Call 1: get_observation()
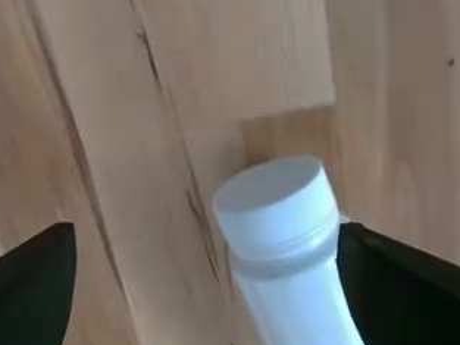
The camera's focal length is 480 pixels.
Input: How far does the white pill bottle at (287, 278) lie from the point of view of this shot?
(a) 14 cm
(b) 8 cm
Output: (a)
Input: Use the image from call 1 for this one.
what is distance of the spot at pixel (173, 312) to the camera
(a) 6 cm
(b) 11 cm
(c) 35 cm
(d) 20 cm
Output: (d)
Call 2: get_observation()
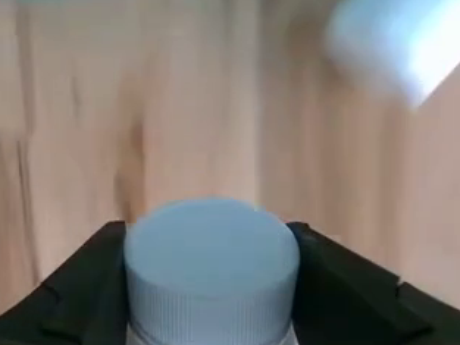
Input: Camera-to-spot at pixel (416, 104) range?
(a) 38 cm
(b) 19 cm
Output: (b)
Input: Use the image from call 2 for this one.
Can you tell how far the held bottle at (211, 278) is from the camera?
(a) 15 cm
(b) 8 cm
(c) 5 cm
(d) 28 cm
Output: (b)
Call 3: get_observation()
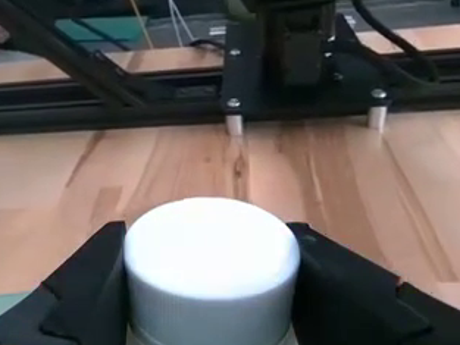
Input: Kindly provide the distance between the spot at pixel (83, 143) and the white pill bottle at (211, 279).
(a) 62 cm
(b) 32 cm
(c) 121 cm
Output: (b)
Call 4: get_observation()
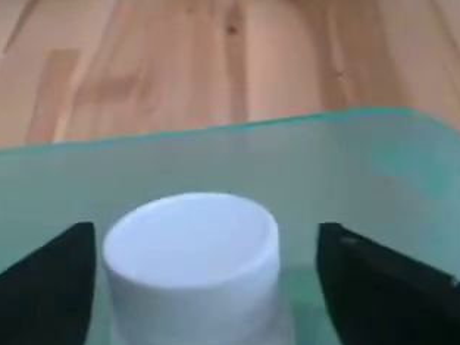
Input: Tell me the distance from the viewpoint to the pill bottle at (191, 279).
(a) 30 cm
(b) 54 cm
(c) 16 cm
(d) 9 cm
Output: (d)
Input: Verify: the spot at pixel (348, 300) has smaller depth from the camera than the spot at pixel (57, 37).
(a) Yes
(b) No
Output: (a)
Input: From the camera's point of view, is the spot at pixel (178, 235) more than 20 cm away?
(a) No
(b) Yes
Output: (a)
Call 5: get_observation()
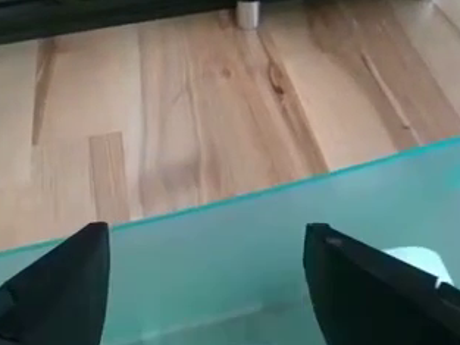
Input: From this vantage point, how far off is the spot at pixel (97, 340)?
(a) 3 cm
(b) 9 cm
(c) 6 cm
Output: (b)
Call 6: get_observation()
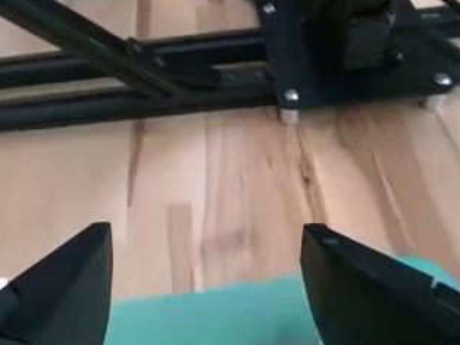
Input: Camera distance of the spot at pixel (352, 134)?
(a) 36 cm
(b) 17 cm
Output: (a)
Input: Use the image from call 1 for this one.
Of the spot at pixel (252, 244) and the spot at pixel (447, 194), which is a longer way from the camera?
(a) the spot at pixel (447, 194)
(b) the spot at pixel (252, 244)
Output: (a)
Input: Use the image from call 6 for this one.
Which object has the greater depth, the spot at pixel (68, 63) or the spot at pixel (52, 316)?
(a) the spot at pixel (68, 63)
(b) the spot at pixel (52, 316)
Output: (a)
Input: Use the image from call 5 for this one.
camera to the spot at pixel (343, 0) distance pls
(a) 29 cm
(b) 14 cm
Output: (a)
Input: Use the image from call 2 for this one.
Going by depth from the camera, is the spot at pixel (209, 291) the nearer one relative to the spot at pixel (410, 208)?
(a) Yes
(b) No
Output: (a)
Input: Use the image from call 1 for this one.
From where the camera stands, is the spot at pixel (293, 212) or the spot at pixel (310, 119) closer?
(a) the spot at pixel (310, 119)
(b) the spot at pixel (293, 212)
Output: (b)
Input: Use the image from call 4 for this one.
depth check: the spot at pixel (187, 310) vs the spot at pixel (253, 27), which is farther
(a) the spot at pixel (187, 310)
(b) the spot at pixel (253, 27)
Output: (b)
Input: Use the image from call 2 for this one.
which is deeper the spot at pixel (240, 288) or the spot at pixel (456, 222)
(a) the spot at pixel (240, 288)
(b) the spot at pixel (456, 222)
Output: (b)
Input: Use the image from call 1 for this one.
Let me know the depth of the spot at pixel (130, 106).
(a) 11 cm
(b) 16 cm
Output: (b)
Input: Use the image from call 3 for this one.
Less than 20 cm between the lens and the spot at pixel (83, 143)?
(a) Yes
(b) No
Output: (b)
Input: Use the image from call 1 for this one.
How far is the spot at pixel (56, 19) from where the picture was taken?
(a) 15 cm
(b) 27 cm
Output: (a)
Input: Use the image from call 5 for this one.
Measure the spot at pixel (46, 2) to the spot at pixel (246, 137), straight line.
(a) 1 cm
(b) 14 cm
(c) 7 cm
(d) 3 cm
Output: (b)
